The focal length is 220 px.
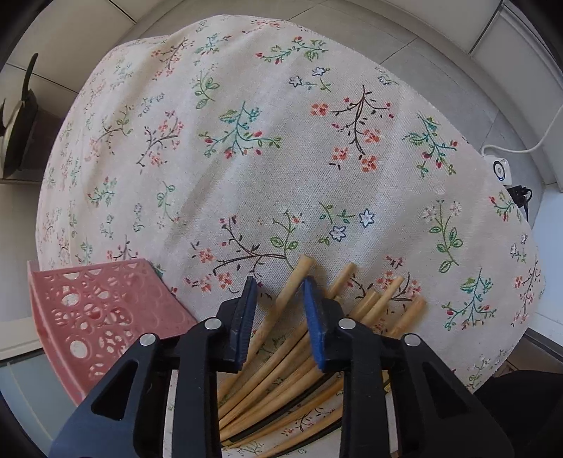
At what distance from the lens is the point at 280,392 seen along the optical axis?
12.1 cm

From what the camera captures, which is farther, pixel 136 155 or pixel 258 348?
pixel 136 155

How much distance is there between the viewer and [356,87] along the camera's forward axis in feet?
0.371

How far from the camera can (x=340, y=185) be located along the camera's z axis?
0.117 metres

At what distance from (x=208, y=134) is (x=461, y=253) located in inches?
7.28

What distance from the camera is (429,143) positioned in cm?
10.4

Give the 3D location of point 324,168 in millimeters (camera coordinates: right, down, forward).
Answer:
(24, -35, 119)

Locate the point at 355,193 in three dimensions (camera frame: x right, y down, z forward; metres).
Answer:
(0.041, -0.020, 0.115)

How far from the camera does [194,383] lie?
0.049 meters

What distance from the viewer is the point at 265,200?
4.95 inches

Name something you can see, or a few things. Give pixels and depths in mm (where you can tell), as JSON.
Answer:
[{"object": "pink perforated holder", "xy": [99, 317]}, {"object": "floral tablecloth", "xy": [282, 159], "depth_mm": 123}]

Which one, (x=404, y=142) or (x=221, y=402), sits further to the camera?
(x=221, y=402)

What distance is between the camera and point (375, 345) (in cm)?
6.5

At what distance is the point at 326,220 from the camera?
0.388 ft

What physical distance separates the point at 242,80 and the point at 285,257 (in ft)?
0.421

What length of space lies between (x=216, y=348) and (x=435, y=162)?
0.149 m

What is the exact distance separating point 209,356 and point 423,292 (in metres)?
0.120
